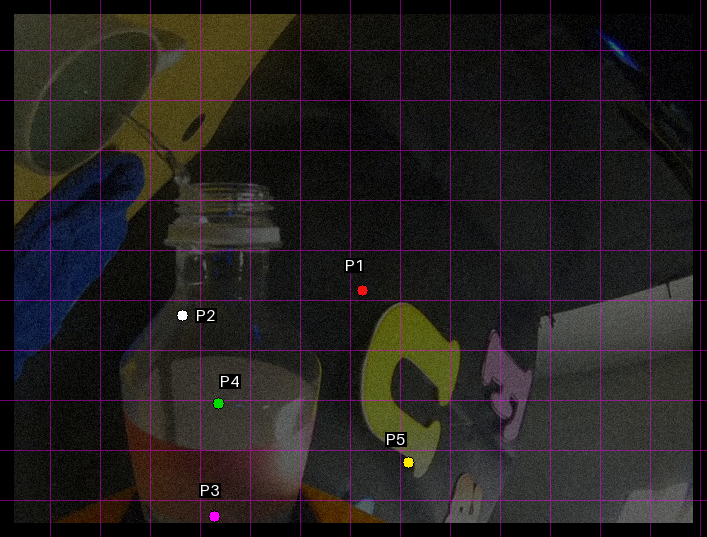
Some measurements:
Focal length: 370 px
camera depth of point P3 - 73 mm
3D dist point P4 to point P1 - 651 mm
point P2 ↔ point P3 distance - 67 mm
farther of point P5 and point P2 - Point P5
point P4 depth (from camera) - 73 mm
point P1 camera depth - 722 mm
